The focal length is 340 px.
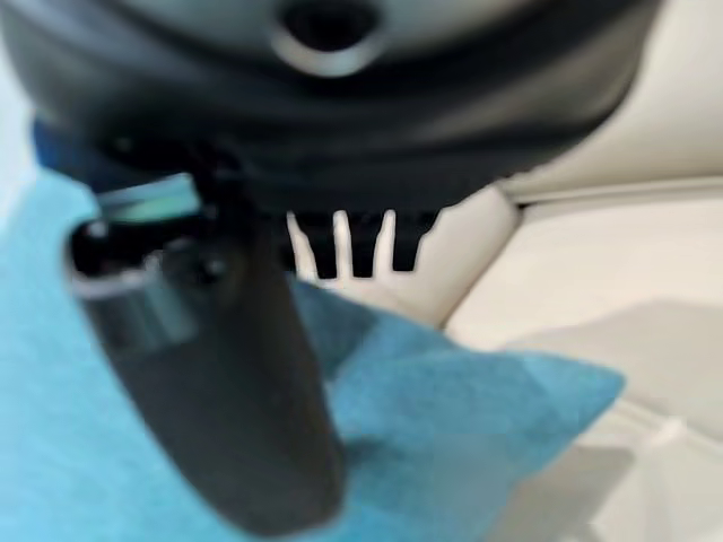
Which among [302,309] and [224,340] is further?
[302,309]

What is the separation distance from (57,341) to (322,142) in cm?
11.7

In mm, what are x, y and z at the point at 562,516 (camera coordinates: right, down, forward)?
(107, 125, 181)

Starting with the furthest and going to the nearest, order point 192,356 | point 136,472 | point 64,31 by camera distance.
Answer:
1. point 136,472
2. point 192,356
3. point 64,31

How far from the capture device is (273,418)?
0.076 m

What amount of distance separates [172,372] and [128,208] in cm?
3.0

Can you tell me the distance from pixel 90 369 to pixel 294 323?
3.32 inches

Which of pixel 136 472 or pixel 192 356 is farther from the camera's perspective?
pixel 136 472

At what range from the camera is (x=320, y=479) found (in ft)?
0.301

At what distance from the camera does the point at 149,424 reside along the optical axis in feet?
0.231

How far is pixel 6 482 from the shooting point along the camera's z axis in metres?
0.109

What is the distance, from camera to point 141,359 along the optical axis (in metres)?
0.060

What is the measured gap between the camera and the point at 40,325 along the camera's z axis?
112mm

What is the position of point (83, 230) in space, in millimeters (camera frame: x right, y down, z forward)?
(-50, -9, 61)

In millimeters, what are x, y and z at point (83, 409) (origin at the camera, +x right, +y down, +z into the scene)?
(-91, 42, 112)

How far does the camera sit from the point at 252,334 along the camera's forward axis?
0.067 m

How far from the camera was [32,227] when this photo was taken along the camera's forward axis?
0.110 metres

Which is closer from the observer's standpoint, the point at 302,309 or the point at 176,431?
the point at 176,431

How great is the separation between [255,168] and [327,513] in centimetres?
9.3

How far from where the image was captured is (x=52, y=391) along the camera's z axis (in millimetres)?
111

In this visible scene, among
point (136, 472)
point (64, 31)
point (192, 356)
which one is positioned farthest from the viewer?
point (136, 472)

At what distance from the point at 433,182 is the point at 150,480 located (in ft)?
0.411

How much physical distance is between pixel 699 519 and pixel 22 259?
281 mm
